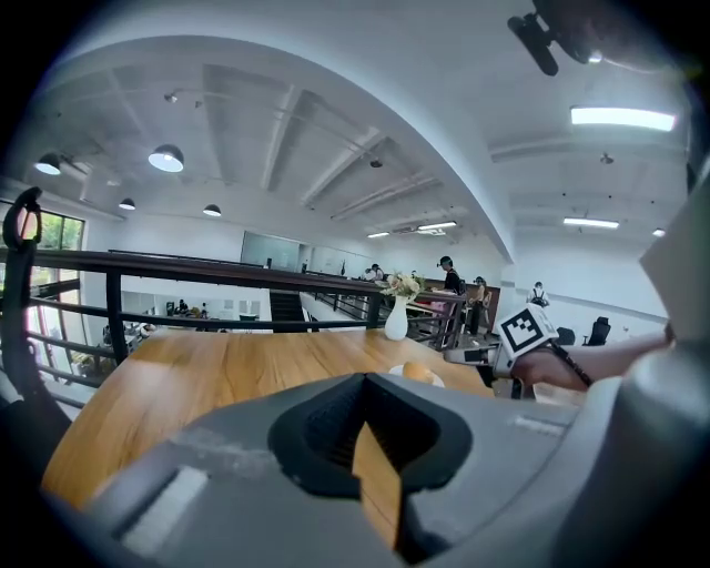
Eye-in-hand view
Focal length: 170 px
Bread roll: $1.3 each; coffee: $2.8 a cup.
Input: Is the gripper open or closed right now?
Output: The gripper looks open, with a gap between its jaws.
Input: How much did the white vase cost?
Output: Can't tell from the photo.
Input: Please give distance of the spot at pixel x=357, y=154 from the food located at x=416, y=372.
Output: I'd say 3.91 metres.
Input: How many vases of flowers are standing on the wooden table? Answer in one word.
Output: One
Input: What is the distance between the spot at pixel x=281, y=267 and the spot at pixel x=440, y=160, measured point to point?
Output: Looks like 5.83 metres.
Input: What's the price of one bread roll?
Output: $1.3 each
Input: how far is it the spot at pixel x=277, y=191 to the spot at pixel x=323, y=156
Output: approx 2.70 metres
